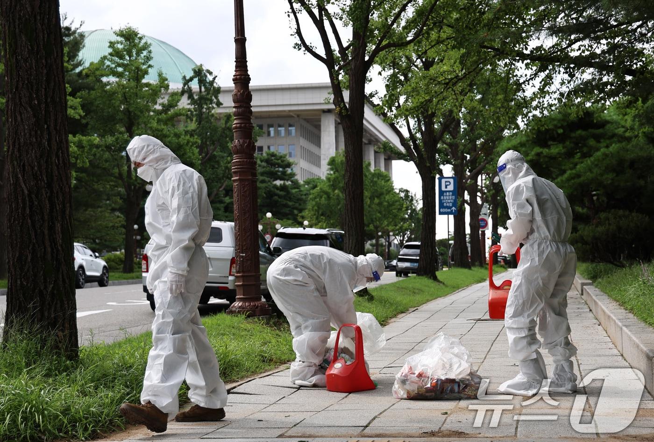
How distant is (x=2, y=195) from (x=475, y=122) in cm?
2108

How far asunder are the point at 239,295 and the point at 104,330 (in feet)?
8.65

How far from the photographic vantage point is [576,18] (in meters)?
10.7

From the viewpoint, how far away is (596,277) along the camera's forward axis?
1627 centimetres

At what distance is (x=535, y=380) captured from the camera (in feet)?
19.1

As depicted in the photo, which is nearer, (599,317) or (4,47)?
(4,47)

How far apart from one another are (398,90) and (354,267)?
1328 centimetres

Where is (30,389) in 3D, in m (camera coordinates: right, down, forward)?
(-1.98, 1.13, 5.16)

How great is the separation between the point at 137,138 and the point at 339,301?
2172mm

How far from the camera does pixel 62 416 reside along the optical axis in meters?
5.01

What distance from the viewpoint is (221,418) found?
5.39m

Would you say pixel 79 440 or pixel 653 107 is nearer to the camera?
pixel 79 440

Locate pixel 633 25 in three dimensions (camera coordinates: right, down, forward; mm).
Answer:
(4720, -2998, 11875)

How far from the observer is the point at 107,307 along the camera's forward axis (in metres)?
16.5

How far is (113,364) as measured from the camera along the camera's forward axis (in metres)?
6.28

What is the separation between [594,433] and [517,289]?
1547 mm

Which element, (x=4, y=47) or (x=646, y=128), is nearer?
(x=4, y=47)

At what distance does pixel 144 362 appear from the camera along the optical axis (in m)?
6.44

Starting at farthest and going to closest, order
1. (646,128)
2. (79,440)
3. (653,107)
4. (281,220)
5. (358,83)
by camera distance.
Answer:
(281,220)
(358,83)
(646,128)
(653,107)
(79,440)

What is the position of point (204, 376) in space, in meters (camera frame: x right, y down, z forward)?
(-0.84, 1.07, 5.32)

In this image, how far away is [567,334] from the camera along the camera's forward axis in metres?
5.96

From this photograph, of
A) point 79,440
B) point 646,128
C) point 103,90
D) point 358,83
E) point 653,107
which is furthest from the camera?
point 103,90

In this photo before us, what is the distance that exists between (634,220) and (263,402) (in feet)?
39.5
